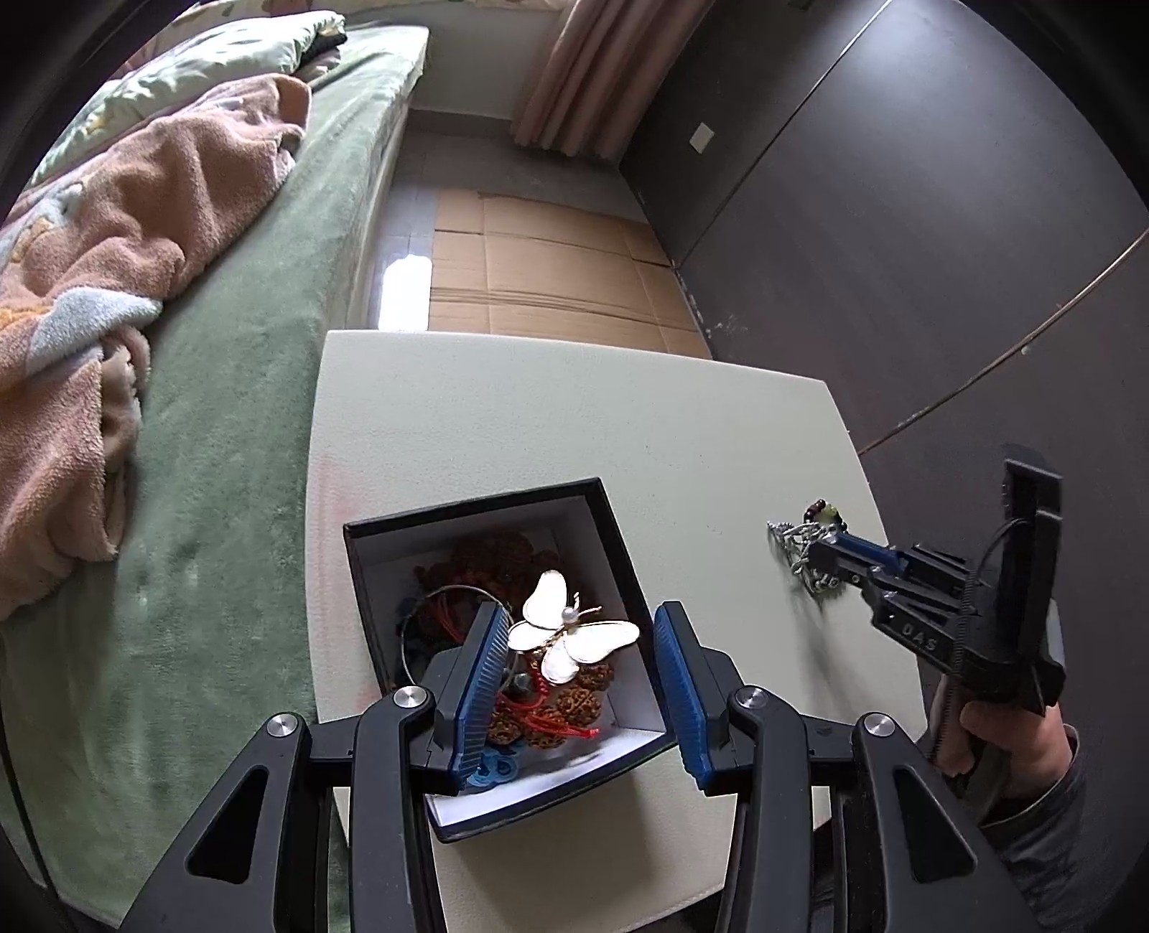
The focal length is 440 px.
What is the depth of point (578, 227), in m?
1.082
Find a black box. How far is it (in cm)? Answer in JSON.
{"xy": [568, 519], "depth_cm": 19.0}
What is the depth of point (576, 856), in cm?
16.0
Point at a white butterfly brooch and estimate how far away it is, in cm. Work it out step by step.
Position in the image: (552, 626)
Endpoints: (523, 606), (601, 660)
Size in the image = √((601 − 523)² + (660 − 606)²) = 95 px
True size ≈ 3.5 cm
Distance from the camera = focal length × true size / size in the image = 440 × 3.5 / 95 = 16.2 cm
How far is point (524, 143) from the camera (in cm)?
111.7
